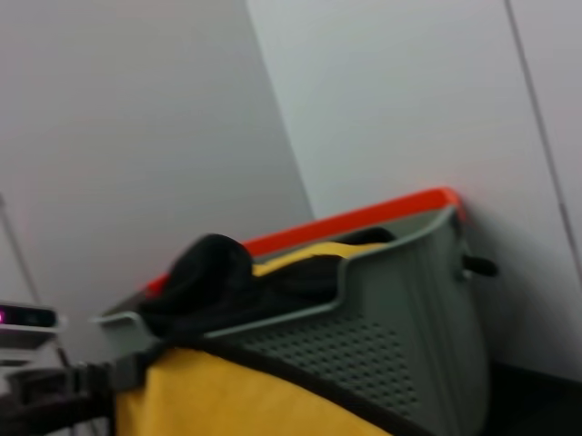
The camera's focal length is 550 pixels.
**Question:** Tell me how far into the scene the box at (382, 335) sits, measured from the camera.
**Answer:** roughly 452 mm

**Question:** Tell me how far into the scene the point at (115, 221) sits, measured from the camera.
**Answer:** roughly 729 mm

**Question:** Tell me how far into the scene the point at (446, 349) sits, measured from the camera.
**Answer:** roughly 455 mm

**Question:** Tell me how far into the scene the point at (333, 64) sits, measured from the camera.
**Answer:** roughly 705 mm

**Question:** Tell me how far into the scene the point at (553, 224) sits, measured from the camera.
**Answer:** roughly 540 mm

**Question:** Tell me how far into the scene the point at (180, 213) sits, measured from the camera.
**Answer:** roughly 765 mm

